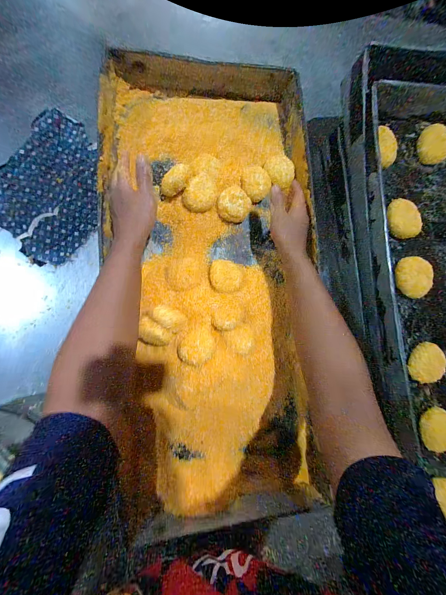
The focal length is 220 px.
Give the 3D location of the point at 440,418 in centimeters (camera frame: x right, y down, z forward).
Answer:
(41.9, 23.3, 42.0)

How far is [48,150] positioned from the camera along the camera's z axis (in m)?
0.412

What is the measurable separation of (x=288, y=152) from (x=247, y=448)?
626mm

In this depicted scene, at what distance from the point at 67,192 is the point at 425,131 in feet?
2.278

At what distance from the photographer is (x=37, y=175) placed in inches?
16.04

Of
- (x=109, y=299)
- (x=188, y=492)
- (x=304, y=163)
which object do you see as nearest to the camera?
(x=109, y=299)

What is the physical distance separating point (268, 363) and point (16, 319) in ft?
1.568

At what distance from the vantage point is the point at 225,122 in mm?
464

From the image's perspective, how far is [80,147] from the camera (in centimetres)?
42.2

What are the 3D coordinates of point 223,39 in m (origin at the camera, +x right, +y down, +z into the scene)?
(0.002, -0.640, 0.547)

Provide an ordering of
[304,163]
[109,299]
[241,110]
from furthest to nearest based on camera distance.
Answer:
[241,110] → [304,163] → [109,299]

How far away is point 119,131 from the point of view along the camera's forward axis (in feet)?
1.396

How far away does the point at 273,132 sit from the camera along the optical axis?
19.32 inches

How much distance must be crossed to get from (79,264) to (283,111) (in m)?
0.543

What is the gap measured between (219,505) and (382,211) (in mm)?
578

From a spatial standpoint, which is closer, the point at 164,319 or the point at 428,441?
the point at 164,319

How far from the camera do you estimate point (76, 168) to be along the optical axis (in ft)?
1.371

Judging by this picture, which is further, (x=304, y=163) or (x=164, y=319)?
(x=304, y=163)

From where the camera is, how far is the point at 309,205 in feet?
1.394

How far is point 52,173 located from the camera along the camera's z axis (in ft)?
1.350

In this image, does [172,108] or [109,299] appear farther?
[172,108]

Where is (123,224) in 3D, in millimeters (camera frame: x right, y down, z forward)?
(-150, -110, 333)

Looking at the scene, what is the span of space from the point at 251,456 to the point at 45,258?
1.797ft
